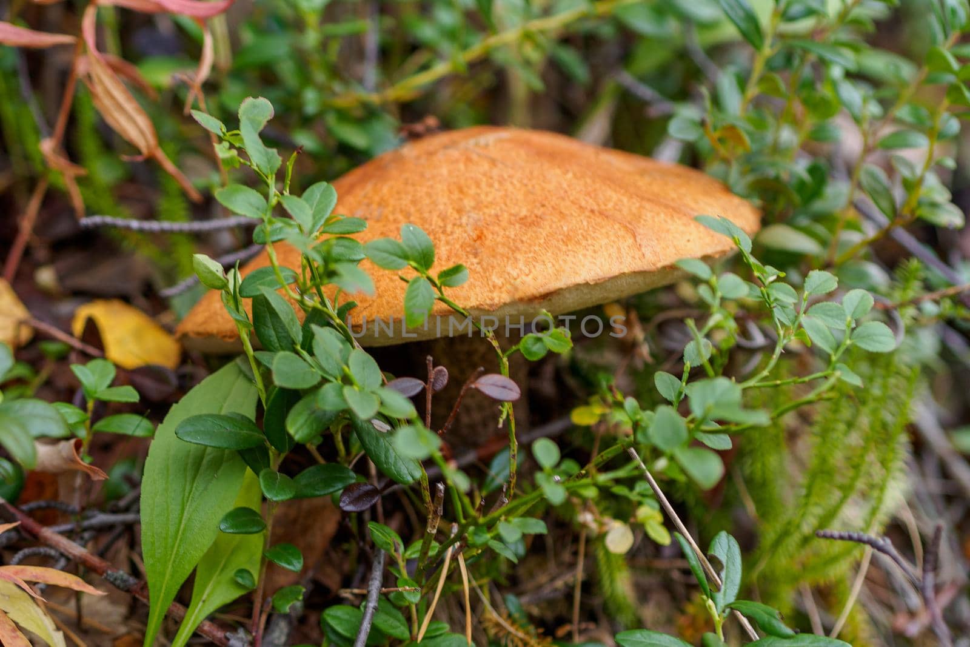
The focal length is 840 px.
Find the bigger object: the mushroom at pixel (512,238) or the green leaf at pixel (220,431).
mushroom
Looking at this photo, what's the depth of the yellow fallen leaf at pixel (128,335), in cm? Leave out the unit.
23
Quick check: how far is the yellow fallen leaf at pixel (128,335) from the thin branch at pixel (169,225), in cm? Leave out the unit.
3
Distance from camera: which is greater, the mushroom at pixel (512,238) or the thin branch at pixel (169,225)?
thin branch
